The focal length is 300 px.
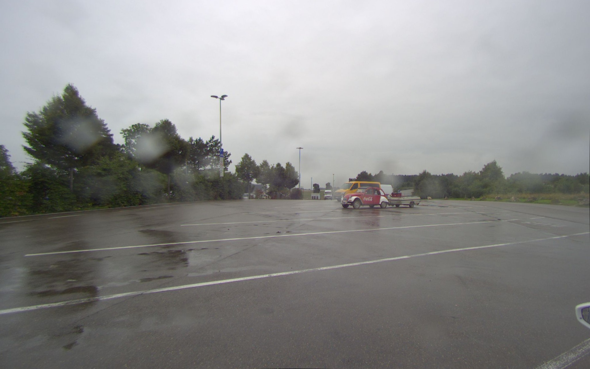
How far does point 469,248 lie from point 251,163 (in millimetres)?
31525

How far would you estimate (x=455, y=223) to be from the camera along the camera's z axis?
12423 millimetres

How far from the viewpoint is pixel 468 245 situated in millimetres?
7815

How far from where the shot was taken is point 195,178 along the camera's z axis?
27129 millimetres

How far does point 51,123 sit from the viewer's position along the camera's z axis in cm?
1517

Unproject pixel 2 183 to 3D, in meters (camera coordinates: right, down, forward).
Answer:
(-12.65, -0.16, 13.00)

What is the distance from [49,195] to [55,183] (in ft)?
2.36

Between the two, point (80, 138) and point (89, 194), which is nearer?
point (80, 138)

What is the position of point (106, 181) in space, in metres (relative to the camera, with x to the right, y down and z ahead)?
(-11.35, -0.29, 18.00)

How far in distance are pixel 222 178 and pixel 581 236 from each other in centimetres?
2734

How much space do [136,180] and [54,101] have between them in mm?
6140

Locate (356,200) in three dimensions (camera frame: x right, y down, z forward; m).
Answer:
(4.07, 0.93, 20.87)

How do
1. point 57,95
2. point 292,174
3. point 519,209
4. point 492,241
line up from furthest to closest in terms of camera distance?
1. point 292,174
2. point 519,209
3. point 57,95
4. point 492,241

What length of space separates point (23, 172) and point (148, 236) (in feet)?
28.8

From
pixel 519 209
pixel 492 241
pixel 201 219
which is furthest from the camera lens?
pixel 519 209

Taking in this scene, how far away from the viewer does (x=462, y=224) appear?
1229 centimetres

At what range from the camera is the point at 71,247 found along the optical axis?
53.5 ft

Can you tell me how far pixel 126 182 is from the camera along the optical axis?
1934 centimetres

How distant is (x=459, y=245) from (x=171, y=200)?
21.2 metres

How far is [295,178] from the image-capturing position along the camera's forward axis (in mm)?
54518

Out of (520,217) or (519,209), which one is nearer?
(520,217)

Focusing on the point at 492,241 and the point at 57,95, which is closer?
the point at 492,241

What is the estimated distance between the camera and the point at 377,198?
21.7 metres
